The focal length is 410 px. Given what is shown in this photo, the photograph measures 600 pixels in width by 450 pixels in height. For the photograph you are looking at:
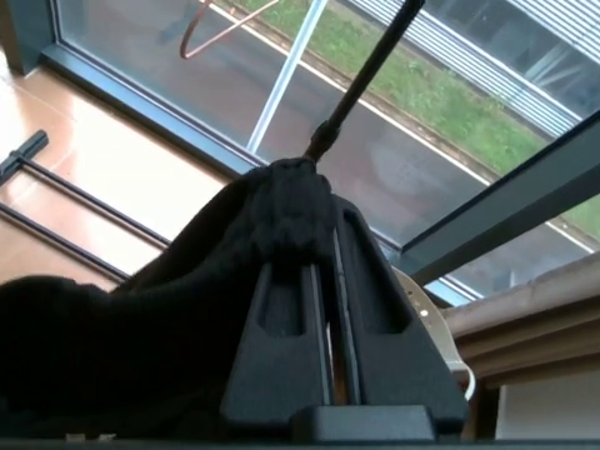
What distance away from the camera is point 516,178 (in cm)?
104.9

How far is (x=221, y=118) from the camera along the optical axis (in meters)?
1.427

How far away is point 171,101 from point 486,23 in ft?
3.438

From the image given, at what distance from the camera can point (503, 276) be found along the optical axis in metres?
1.426

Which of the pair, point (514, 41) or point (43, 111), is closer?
point (514, 41)

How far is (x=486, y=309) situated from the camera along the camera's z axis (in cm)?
120.8

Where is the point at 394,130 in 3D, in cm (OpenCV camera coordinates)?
(27.1, -27.1, 117.0)

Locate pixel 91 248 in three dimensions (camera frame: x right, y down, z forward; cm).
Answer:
(-62.3, 7.0, 117.5)

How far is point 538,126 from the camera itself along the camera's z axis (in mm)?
982

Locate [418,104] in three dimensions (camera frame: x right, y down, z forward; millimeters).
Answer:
(311, -318, 1074)

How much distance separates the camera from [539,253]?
1267mm

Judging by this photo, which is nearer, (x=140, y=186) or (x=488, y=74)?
(x=488, y=74)

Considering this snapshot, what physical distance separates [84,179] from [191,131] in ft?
1.325

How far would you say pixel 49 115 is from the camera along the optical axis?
130.6cm

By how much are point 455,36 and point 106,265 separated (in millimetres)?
1094

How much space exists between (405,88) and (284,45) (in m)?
0.348

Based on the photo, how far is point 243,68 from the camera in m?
1.217

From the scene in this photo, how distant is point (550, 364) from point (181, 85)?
1.491 metres

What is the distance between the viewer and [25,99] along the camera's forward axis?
51.05 inches

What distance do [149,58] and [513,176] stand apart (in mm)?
1186
